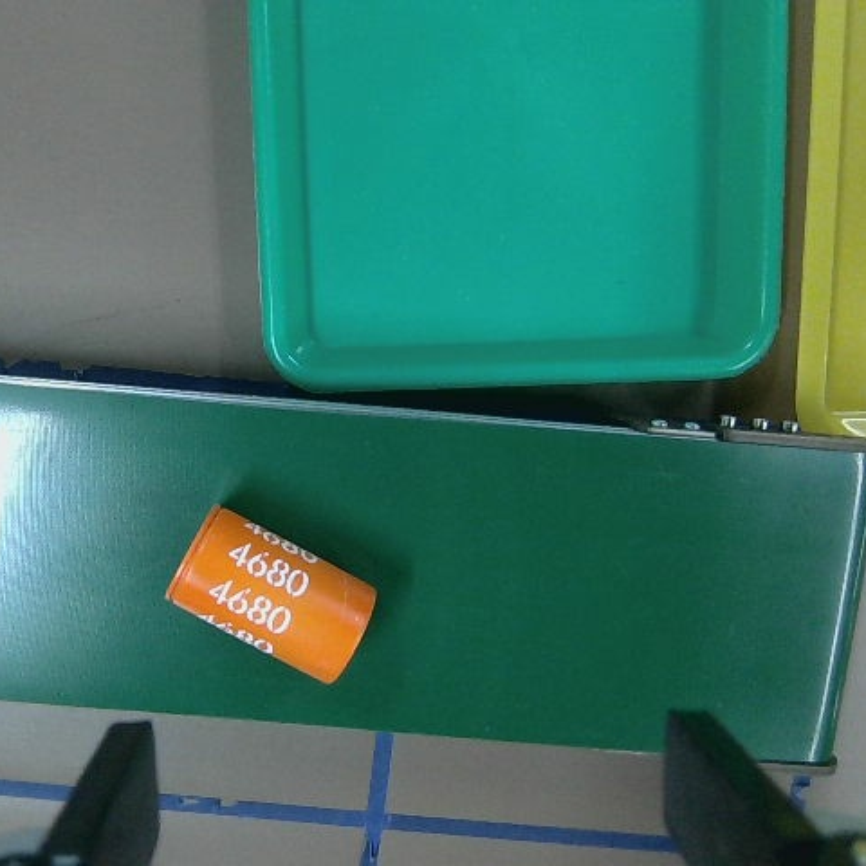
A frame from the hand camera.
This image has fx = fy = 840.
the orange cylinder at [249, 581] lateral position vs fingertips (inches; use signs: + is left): 2
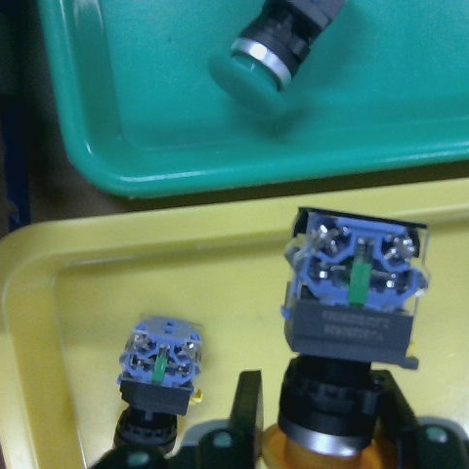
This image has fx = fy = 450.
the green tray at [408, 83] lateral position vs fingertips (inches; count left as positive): -2
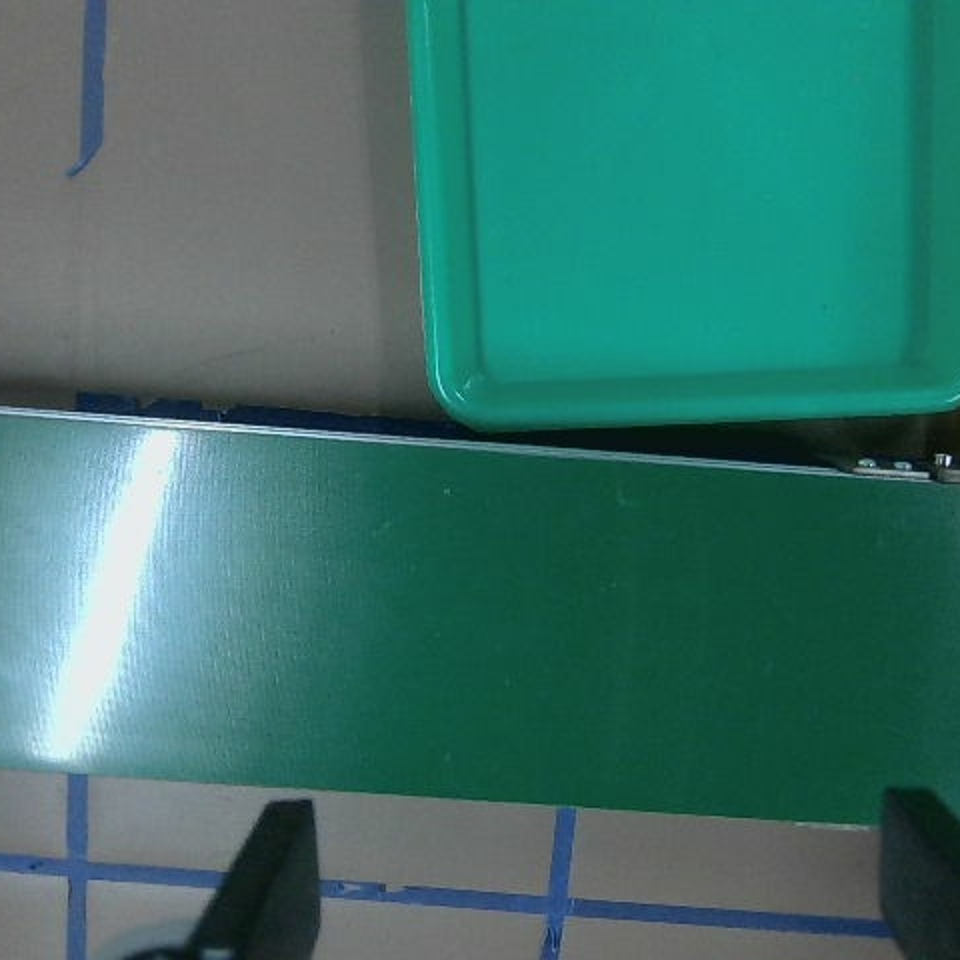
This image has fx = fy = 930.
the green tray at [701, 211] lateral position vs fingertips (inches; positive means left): -3
